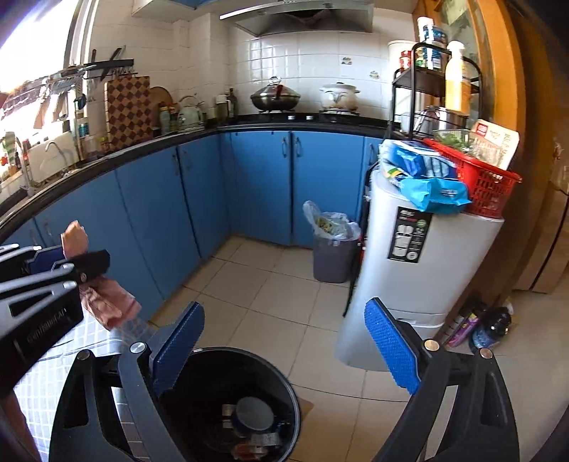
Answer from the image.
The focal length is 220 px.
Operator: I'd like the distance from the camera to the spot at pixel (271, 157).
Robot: about 45.2 inches
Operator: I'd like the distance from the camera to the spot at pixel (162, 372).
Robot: about 2.5 inches
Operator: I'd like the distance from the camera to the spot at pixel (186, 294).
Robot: about 43.5 inches
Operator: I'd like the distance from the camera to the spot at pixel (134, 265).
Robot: about 31.1 inches
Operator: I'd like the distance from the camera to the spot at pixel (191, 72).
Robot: about 46.7 inches
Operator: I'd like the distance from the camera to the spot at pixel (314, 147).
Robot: about 41.5 inches
